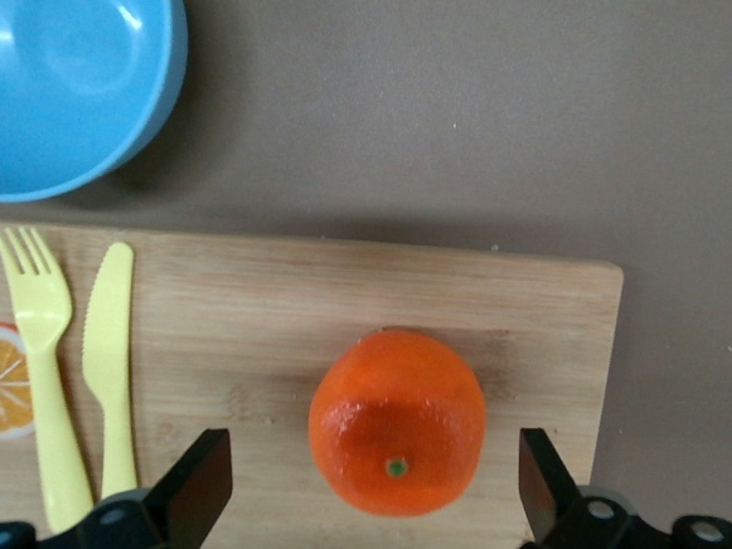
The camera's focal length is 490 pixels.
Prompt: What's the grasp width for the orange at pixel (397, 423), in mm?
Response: 73 millimeters

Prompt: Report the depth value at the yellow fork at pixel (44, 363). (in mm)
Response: 225 millimeters

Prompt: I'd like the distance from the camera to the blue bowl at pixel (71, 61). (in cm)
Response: 21.1 centimeters

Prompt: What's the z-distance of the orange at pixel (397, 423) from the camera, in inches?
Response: 7.2 inches

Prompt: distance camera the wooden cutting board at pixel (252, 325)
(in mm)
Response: 231 millimeters

